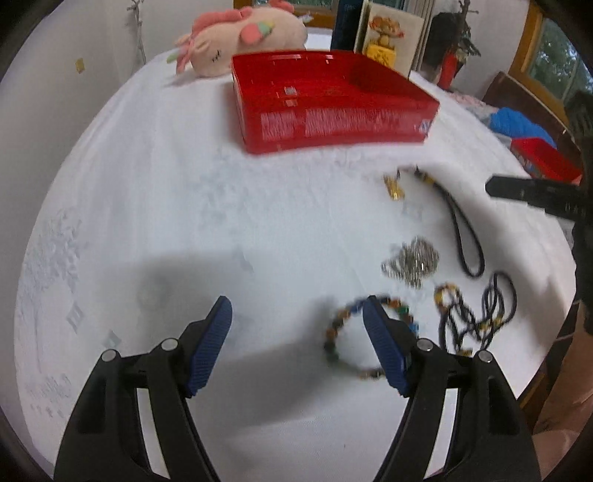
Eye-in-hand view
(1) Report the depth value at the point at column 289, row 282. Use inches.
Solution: around 6 inches
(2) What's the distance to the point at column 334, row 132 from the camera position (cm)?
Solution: around 22 centimeters
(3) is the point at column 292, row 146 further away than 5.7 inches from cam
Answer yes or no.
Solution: yes
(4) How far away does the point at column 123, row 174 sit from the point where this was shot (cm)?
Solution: around 21 centimeters
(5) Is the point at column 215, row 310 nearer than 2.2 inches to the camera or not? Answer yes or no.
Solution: no
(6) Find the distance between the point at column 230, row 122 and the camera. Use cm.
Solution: around 26 centimeters
